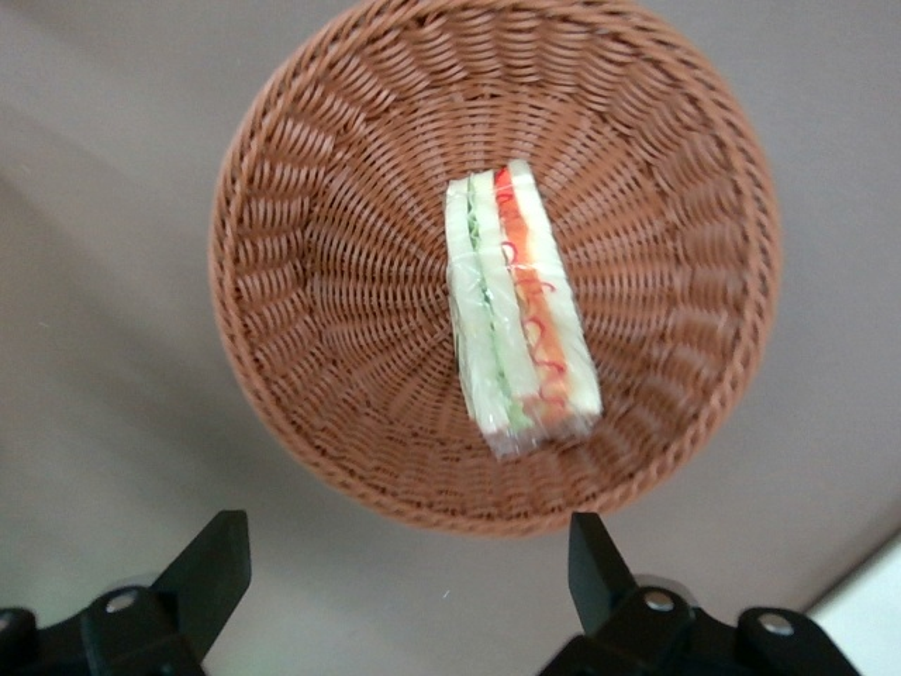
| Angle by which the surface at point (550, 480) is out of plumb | 32 deg |
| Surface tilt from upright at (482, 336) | 54 deg |
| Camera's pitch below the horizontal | 72 deg |
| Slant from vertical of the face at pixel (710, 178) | 32 deg |
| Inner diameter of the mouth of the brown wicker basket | 27.4 cm |
